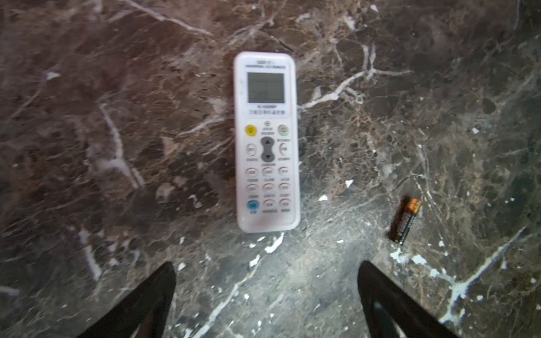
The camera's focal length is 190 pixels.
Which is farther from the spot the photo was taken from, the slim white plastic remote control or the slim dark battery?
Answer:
The slim dark battery.
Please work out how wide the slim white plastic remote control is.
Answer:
49 millimetres.
